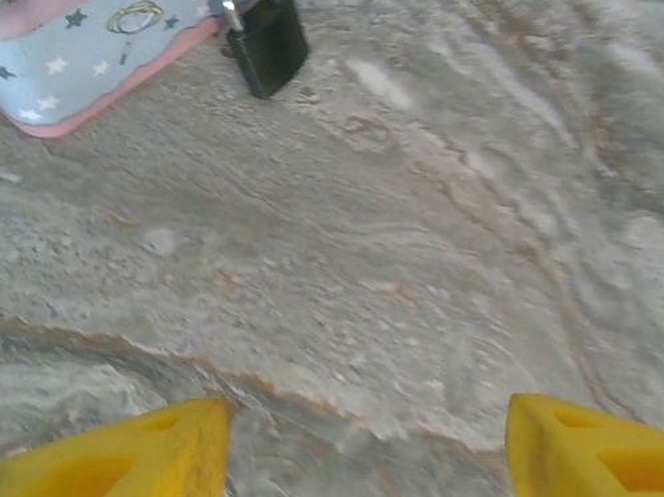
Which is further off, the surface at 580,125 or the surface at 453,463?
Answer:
The surface at 580,125
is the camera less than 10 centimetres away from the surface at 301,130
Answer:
Nope
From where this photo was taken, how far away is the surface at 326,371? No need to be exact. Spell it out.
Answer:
Nineteen centimetres
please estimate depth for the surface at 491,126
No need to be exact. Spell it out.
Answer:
Twenty-four centimetres
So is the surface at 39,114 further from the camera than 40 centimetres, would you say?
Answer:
Nope
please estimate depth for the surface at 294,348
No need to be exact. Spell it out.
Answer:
Nineteen centimetres
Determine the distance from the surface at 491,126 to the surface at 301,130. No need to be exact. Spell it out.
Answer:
Nine centimetres
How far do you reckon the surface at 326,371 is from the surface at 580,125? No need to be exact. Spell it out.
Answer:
Eighteen centimetres
